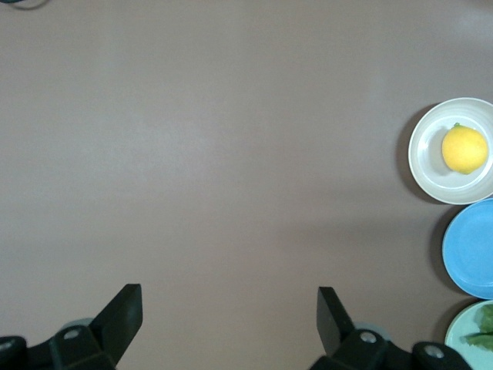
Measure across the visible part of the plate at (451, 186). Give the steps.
Real size ≈ 19.2 cm
Edges: (450, 100), (450, 203)
Apparent size = 203 − 100 = 103 px
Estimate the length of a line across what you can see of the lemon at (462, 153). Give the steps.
Real size ≈ 7.7 cm
Edges: (456, 171), (472, 129)
Apparent size = √((472 − 456)² + (171 − 129)²) = 45 px
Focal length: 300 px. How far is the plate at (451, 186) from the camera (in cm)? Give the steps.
Distance from the camera = focal length × real size ÷ apparent size = 300 × 19.2 ÷ 103 = 55.9 cm
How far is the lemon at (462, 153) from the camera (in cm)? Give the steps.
Distance from the camera = focal length × real size ÷ apparent size = 300 × 7.7 ÷ 45 = 51.3 cm
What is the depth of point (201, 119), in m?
0.583
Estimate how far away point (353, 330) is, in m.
0.113
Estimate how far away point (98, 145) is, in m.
0.591
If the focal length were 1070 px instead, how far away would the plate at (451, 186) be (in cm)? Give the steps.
Distance from the camera = focal length × real size ÷ apparent size = 1070 × 19.2 ÷ 103 = 199.5 cm
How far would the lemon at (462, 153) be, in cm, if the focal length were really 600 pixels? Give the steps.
Distance from the camera = focal length × real size ÷ apparent size = 600 × 7.7 ÷ 45 = 102.7 cm
